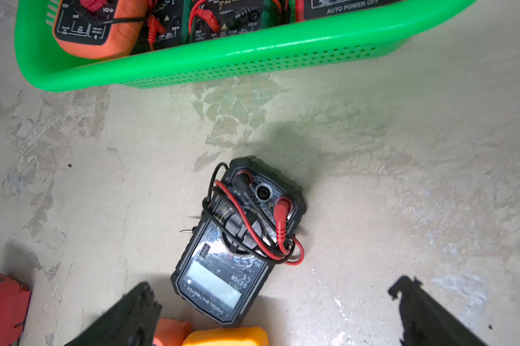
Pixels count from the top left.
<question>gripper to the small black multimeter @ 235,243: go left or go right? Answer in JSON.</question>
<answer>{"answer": "left"}</answer>
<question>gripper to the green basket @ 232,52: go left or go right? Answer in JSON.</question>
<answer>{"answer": "left"}</answer>
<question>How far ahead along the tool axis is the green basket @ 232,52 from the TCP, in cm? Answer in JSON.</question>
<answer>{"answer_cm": 10}</answer>
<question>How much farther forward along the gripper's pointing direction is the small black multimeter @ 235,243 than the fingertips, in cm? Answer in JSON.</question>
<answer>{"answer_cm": 8}</answer>
